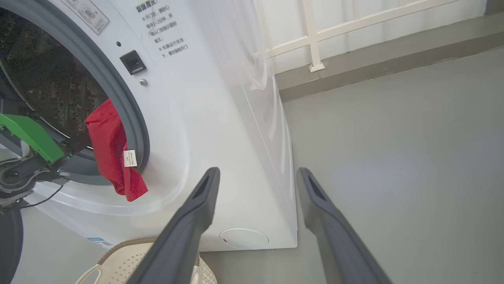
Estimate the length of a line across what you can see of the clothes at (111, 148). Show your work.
True size ≈ 14.8 cm
Endpoints: (96, 109), (131, 201)
Size in the image = √((131 - 96)² + (201 - 109)²) = 98 px
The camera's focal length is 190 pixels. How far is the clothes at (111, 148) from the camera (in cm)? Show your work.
Distance = focal length · true size / size in the image = 190 · 14.8 / 98 = 28.7 cm
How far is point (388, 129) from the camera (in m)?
0.55
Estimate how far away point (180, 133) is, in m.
0.23
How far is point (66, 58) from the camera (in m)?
0.45
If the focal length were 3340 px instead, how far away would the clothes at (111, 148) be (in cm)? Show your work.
Distance = focal length · true size / size in the image = 3340 · 14.8 / 98 = 504.4 cm
